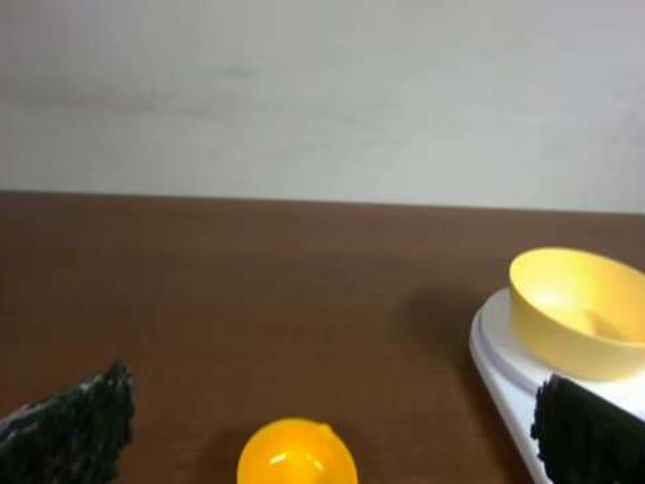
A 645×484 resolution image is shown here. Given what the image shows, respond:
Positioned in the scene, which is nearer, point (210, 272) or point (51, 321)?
point (51, 321)

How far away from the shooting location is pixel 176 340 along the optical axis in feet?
1.19

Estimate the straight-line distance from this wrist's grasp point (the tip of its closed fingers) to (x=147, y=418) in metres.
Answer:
0.25

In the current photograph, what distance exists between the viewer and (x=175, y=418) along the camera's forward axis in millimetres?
296

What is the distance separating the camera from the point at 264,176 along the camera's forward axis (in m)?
0.61

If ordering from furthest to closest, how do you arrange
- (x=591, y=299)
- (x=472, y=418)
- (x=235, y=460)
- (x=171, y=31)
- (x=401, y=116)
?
(x=401, y=116) > (x=171, y=31) > (x=591, y=299) > (x=472, y=418) > (x=235, y=460)

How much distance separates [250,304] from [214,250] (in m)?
0.11

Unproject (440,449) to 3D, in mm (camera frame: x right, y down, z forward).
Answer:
(78, 138, 285)

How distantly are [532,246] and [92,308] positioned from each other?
0.51m

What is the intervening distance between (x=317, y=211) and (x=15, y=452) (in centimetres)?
54.6

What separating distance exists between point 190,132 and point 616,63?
22.76 inches

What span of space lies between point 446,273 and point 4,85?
0.57 metres

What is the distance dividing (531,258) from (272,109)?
0.37 metres

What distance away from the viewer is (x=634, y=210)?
2.212 ft

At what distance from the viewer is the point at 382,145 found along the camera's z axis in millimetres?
603

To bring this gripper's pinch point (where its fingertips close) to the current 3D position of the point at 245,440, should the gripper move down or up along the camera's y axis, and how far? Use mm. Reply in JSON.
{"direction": "down", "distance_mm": 95}

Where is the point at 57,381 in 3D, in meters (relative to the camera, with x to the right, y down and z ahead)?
(-0.190, 0.100, 0.318)

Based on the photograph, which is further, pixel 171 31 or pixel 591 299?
pixel 171 31

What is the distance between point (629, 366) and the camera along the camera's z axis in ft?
0.91

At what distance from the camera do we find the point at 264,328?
384mm

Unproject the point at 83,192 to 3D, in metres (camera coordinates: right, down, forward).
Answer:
(-0.324, -0.067, 0.605)

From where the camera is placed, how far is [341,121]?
1.917 ft

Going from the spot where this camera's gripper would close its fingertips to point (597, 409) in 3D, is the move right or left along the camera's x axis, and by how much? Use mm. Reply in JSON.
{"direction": "right", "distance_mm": 47}

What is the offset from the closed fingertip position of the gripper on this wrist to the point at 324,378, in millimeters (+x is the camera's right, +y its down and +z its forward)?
(-1, 71, 241)

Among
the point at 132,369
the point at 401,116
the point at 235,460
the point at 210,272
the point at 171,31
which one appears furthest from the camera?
the point at 401,116

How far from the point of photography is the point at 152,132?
57.6cm

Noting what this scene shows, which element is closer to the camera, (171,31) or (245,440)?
(245,440)
